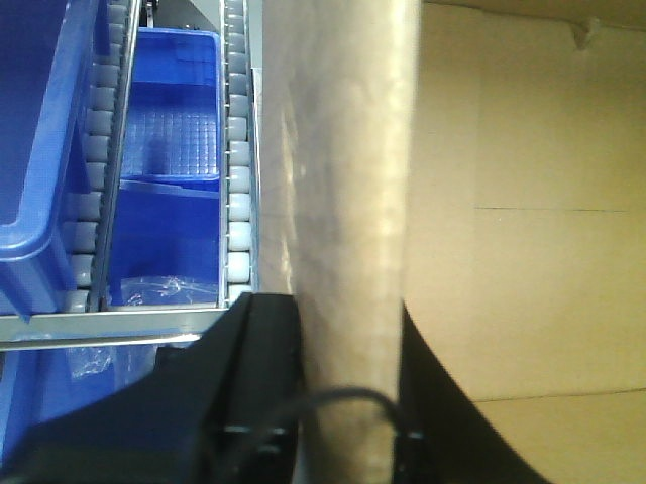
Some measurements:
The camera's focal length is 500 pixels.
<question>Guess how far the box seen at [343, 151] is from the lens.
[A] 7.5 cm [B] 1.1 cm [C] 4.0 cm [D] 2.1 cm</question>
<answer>[A] 7.5 cm</answer>
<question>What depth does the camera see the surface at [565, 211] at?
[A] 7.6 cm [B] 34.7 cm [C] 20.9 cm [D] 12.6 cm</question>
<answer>[B] 34.7 cm</answer>
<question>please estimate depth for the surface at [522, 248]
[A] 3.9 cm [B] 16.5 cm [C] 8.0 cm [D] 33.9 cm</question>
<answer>[D] 33.9 cm</answer>
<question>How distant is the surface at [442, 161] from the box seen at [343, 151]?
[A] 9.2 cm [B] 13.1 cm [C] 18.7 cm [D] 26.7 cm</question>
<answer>[D] 26.7 cm</answer>
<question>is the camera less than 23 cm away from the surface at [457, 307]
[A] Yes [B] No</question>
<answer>[B] No</answer>
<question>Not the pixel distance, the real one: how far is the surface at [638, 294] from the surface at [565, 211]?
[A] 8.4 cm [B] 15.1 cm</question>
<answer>[A] 8.4 cm</answer>
